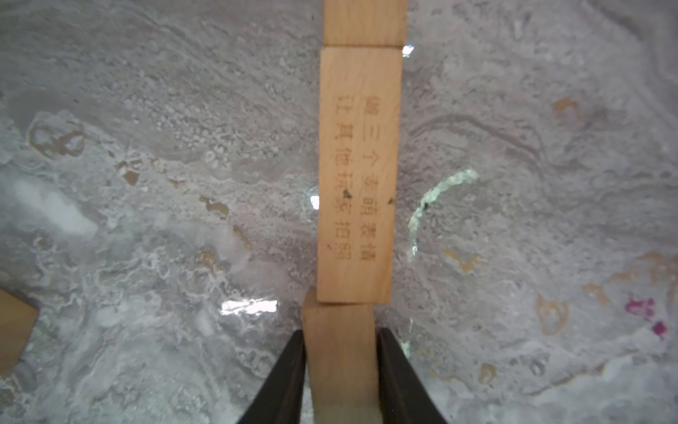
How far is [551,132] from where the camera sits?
0.086 metres

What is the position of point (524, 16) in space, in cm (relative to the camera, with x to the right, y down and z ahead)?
(6.4, -6.1, 8.1)

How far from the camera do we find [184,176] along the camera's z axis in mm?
90

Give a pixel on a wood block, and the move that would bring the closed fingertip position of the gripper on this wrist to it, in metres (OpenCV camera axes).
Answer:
(339, 371), offset (0.000, 0.001, -0.014)

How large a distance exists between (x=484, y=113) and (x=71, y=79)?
0.491 feet

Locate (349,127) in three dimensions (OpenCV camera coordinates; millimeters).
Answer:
(3, -23, 73)

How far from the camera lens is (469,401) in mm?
101

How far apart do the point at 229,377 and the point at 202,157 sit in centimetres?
8.5

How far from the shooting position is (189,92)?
0.282ft

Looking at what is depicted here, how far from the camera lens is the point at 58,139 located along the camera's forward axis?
0.089 metres

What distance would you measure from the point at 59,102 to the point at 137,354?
0.095m

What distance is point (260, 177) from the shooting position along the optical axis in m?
0.089

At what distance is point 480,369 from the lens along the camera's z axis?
0.323 ft

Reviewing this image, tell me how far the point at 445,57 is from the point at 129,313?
15.3 centimetres

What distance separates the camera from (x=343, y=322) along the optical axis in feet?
0.263
